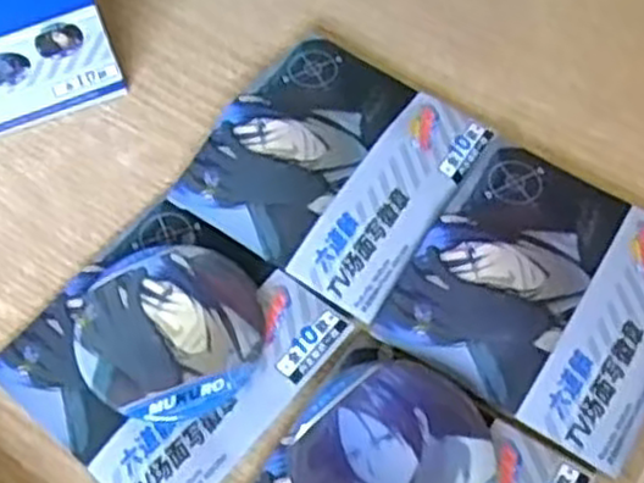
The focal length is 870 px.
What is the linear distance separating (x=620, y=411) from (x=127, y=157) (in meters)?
0.185

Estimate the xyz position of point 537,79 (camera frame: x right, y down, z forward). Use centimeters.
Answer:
(7.9, -6.0, 32.1)

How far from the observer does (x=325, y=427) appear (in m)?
0.247

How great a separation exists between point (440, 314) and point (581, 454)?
5.7 centimetres

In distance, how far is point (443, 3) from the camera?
0.343 meters

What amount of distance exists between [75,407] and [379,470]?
93 mm

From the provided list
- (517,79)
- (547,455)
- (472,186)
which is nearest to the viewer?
(547,455)

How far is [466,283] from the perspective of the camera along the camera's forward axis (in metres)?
0.270

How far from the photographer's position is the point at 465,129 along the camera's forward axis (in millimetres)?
301

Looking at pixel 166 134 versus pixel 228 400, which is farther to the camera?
pixel 166 134

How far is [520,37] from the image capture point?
0.331 meters

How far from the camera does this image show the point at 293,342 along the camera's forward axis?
0.883 ft

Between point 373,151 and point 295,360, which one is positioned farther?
point 373,151

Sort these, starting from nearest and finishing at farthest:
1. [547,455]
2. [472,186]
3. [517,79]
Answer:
1. [547,455]
2. [472,186]
3. [517,79]

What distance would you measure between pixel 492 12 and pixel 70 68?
0.161 meters

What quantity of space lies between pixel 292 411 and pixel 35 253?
4.08 inches

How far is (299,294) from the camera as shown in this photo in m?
0.277

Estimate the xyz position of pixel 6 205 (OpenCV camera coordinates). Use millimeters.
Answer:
(-110, -13, 304)

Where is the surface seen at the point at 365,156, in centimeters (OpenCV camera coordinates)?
(1.5, -2.9, 29.4)

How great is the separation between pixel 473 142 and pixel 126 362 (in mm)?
136

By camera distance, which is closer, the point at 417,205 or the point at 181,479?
the point at 181,479

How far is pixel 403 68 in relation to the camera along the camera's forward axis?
32.4 centimetres

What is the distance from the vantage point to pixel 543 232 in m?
0.277
